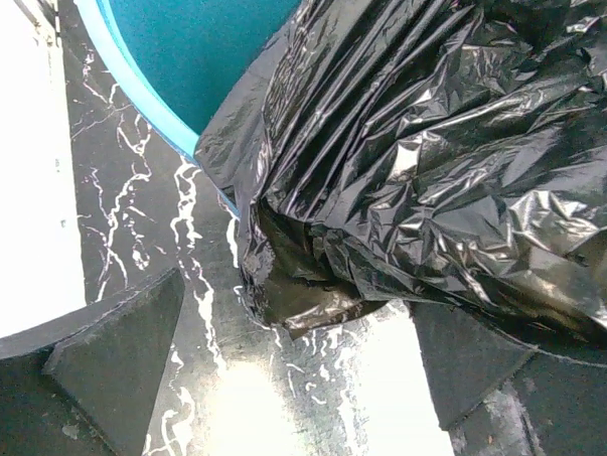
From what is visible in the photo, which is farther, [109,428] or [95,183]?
[95,183]

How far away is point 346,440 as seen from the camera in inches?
13.52

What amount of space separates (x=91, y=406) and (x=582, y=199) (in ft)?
0.375

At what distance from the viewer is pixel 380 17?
10.8 cm

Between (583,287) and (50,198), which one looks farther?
(50,198)

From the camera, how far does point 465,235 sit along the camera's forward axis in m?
0.084

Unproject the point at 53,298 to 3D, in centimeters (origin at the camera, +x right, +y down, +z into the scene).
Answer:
(-23.9, 6.7, 36.8)

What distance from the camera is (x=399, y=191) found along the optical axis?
3.75 inches

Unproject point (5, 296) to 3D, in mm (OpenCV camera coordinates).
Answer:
(-253, 58, 326)

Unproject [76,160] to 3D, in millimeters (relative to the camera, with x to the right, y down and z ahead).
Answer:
(-234, -69, 398)

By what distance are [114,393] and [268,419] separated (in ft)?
0.919

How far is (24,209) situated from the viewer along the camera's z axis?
0.376 metres

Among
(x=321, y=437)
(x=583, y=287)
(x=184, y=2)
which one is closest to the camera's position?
(x=583, y=287)

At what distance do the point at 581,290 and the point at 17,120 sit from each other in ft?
1.586

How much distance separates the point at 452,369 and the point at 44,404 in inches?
3.61

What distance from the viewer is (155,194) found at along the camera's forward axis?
0.392 metres

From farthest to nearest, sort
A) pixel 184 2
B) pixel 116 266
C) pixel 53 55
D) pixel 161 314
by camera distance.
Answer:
pixel 53 55 → pixel 116 266 → pixel 184 2 → pixel 161 314

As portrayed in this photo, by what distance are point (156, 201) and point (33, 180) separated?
133 mm

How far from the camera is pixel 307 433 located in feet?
1.127

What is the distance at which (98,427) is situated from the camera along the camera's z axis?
0.091 metres

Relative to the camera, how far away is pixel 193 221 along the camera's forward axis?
15.23 inches

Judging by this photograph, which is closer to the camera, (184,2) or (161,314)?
(161,314)
